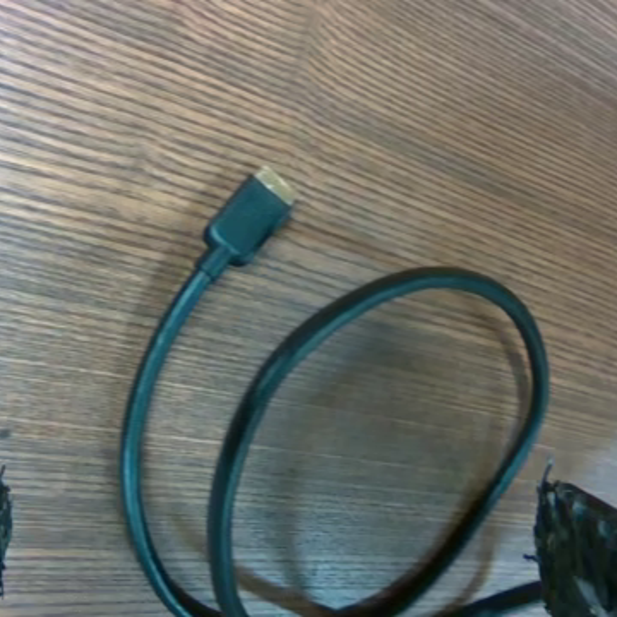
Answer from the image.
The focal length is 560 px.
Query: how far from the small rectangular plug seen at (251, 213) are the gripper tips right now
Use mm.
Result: 80 millimeters.
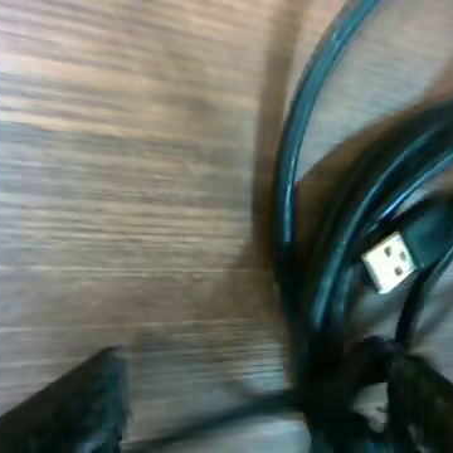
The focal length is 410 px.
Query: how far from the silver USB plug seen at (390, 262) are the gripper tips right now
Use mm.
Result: 47 millimeters.
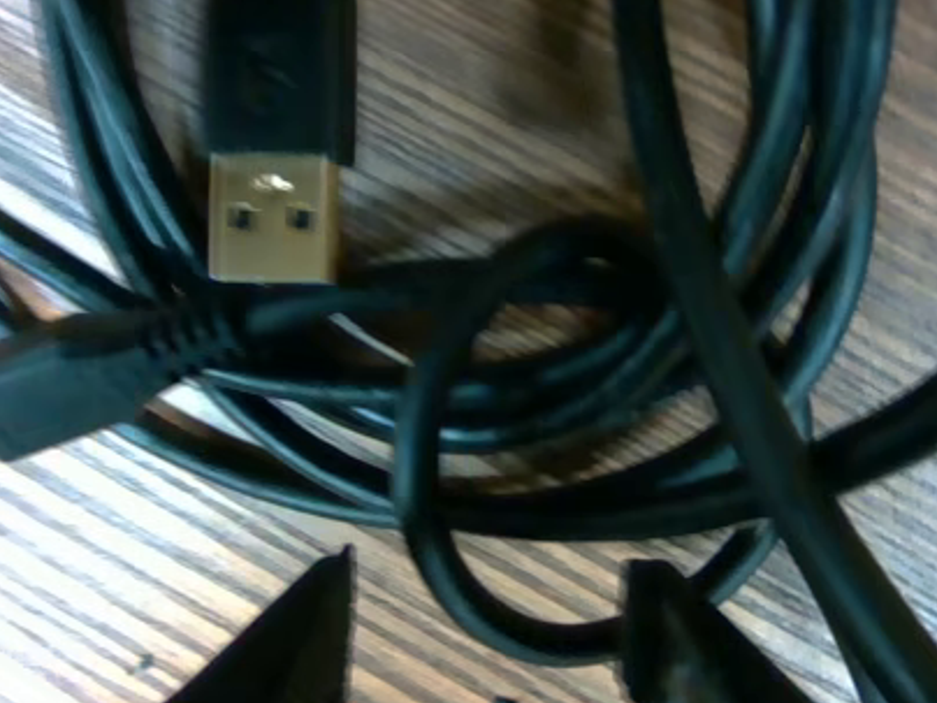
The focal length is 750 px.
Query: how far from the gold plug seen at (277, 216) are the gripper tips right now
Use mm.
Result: 58 millimeters.
